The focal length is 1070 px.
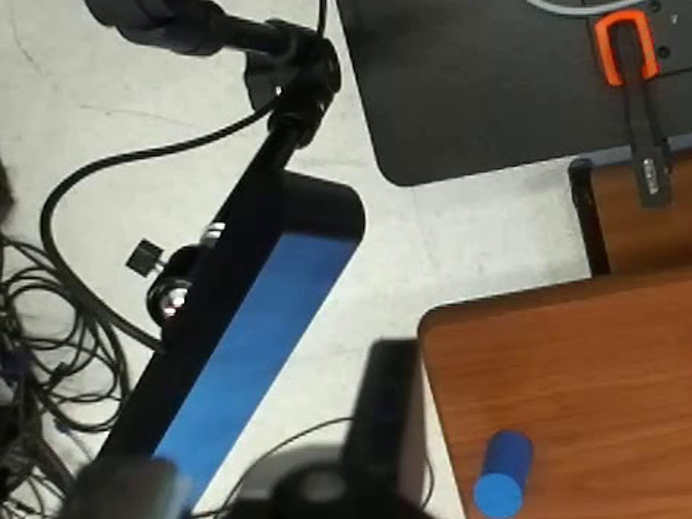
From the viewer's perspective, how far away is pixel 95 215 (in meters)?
1.656

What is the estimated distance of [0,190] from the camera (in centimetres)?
164.7

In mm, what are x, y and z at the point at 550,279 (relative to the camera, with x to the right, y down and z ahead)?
(287, 29, 1483)

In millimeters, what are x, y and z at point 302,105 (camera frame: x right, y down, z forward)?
(-22, -85, 606)

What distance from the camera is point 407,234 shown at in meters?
1.521

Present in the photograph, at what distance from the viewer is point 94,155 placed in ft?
5.294

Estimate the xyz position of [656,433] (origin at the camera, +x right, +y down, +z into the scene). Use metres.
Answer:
(0.197, 0.112, 0.664)

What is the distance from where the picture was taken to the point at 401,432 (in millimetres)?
129

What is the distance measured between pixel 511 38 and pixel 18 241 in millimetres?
1219

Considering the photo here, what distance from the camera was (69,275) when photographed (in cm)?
167.0

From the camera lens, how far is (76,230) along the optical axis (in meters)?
1.672

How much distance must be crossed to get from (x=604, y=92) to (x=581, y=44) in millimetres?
31

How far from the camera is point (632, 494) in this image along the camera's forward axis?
680 mm

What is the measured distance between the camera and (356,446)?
0.127 m
